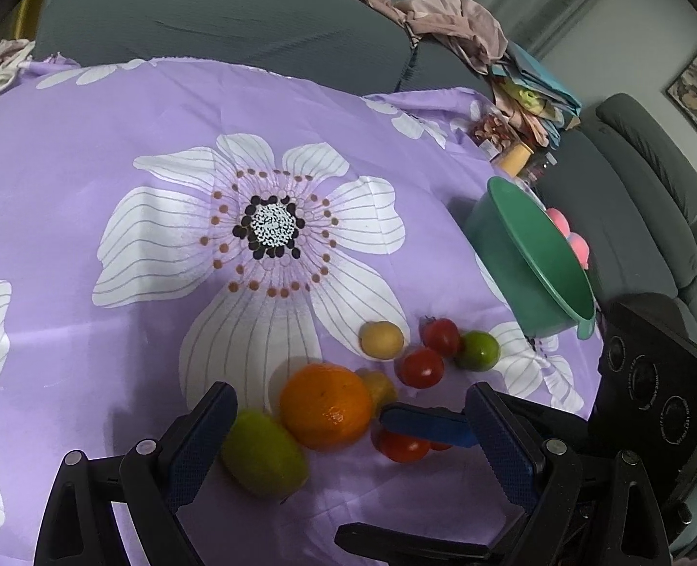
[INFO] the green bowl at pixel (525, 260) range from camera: 9.2in
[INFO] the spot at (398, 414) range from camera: 5.5in
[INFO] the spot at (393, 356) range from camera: 7.5in
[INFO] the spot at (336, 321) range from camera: 7.8in
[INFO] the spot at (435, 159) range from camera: 17.4in
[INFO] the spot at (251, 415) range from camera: 4.7in
